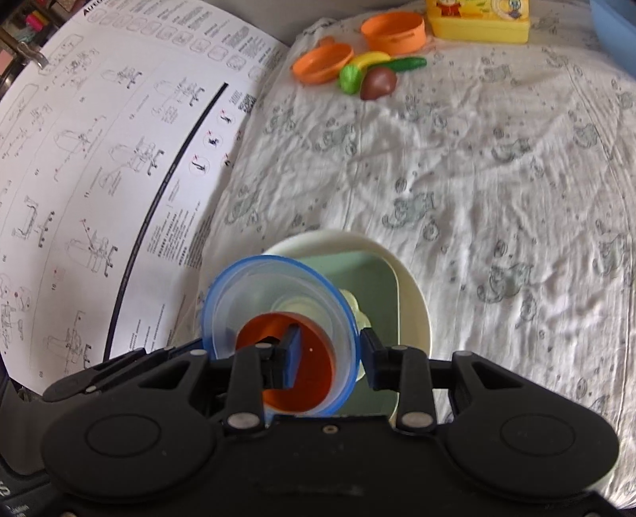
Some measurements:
**Estimate the real-world distance between the surface at (441,278) and the surface at (324,490). Use centimetres.**
The distance is about 20.0 cm.

**By how much does the camera's distance to the surface at (183,171) exceed its distance to the surface at (416,502) (centimetres)?**
Close to 33.9 cm.

**Which one is closer up, the surface at (443,493) or the surface at (441,278)?**
The surface at (443,493) is nearer.

**From the surface at (416,502), how far is the surface at (562,152) (centimetres)?**
Looks like 30.5 cm.

**Please identify which of the surface at (562,152) and the surface at (324,490) is nearest the camera.**
The surface at (324,490) is closer.

**Is the surface at (298,52) less than 19 cm from the camera? Answer yes or no.**
No.

**Tell me the distance between the surface at (443,493) and the surface at (298,52). Use centimetres.**
They're about 54.6 cm apart.

